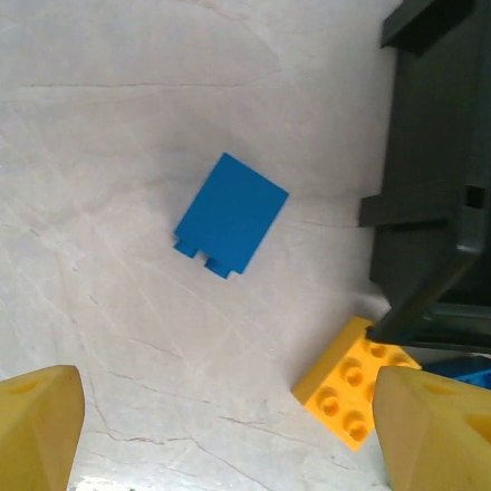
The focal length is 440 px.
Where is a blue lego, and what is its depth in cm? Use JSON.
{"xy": [231, 214], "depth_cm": 17.2}
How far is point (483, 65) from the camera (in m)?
0.140
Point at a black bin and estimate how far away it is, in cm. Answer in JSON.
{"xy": [479, 179], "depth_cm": 13.6}
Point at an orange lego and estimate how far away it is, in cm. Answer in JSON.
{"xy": [346, 387], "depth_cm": 18.9}
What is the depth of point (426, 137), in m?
0.175
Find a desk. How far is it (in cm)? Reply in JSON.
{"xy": [44, 122], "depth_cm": 19.5}
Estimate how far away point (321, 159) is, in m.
0.213
